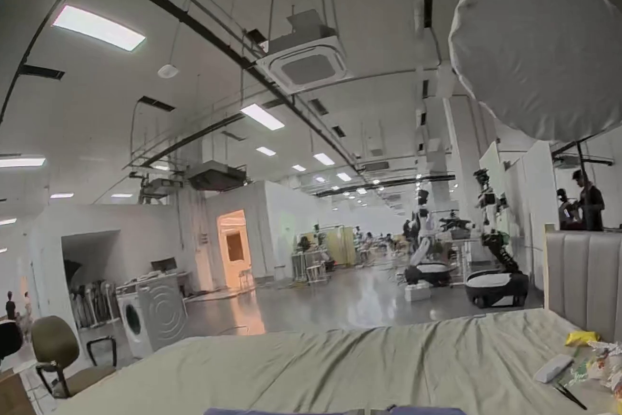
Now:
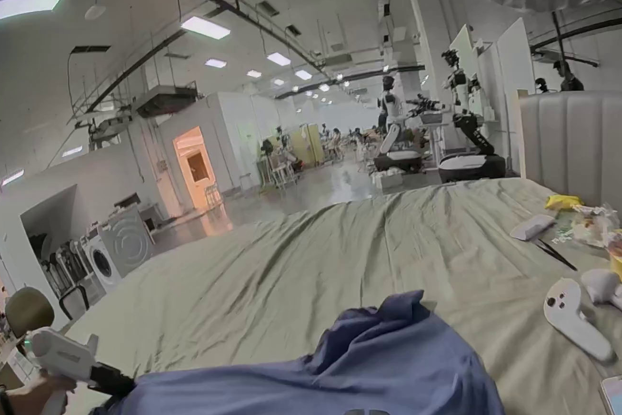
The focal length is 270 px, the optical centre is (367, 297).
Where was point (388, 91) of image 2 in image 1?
[422, 205]
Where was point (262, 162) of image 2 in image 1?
[297, 257]
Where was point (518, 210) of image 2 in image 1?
[541, 349]
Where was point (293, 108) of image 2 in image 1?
[330, 206]
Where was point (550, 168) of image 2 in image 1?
[572, 304]
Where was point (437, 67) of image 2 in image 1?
[467, 180]
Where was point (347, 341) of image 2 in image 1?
out of view
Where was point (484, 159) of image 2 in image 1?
[508, 277]
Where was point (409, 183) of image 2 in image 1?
[437, 297]
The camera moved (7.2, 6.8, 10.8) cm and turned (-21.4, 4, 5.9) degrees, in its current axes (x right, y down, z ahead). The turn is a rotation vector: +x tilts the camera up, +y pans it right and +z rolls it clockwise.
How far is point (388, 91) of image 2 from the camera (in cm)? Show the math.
In image 1: (422, 205)
Lens distortion: too large to triangulate
Estimated depth ≈ 313.4 cm
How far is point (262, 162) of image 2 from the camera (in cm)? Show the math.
In image 1: (297, 257)
Lens distortion: too large to triangulate
Estimated depth ≈ 589.5 cm
